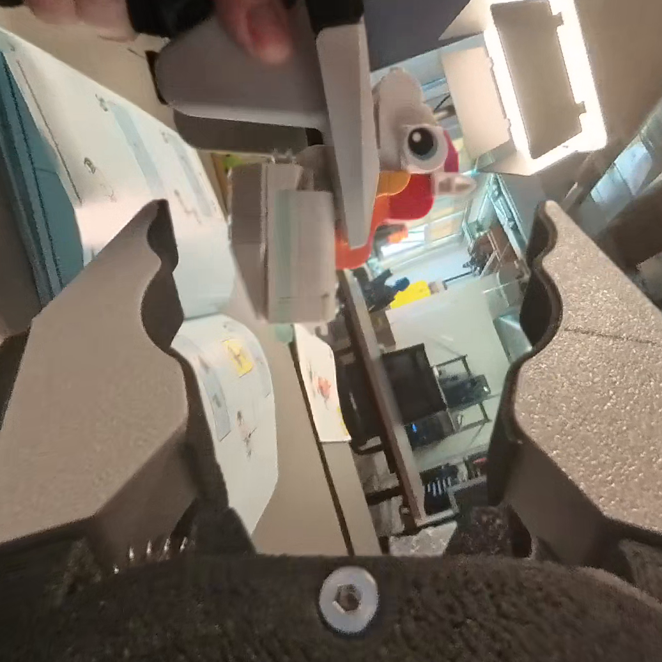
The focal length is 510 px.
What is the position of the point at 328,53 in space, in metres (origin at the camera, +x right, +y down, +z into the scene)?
(-0.001, -0.078, 0.130)

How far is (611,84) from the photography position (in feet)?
12.38

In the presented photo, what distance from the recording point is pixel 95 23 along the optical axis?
0.495ft

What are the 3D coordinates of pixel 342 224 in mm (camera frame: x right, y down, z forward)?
(4, -36, 158)

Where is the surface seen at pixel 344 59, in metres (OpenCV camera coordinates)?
(0.004, -0.077, 0.131)

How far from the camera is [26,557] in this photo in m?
0.07

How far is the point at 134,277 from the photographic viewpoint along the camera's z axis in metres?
0.10

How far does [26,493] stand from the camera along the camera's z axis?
70 millimetres

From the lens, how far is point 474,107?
0.78 m

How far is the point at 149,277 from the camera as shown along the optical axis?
0.10 metres

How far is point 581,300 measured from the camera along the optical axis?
0.09 m

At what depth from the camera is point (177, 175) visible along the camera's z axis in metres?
0.29
